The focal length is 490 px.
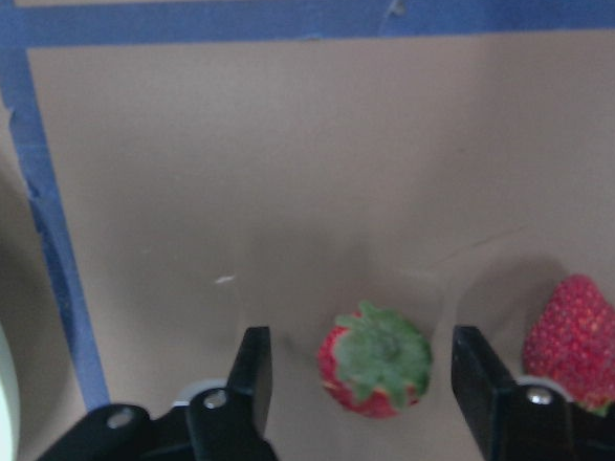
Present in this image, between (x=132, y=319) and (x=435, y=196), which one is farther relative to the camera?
(x=132, y=319)

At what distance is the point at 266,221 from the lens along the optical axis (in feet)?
0.470

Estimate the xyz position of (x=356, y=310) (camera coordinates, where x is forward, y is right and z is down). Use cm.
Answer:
(15.3, 1.5, 2.5)

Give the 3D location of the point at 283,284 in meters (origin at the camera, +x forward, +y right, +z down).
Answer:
(0.151, -0.007, 0.017)

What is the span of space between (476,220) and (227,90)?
0.078 meters

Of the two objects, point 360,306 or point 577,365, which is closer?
point 577,365

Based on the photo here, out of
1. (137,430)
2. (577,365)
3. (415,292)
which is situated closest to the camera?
(137,430)

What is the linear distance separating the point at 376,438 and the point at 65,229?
12.4 cm

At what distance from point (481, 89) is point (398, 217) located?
0.040 metres

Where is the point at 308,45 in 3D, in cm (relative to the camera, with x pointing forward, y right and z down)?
(12.4, 0.0, -4.7)

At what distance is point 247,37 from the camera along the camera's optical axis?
0.408 feet

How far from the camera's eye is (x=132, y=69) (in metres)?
0.130

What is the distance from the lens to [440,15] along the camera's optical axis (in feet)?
0.391

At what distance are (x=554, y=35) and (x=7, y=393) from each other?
174mm

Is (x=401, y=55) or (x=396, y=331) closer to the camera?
(x=401, y=55)

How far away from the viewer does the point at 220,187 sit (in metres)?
0.140

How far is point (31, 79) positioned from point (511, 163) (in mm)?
130

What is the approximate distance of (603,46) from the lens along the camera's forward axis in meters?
0.119

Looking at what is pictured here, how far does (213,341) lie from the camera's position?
16.1cm

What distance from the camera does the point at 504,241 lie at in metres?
0.141

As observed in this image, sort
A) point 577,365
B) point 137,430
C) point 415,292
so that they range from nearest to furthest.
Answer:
point 137,430, point 577,365, point 415,292

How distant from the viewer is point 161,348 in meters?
0.163

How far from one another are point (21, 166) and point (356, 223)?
0.316ft
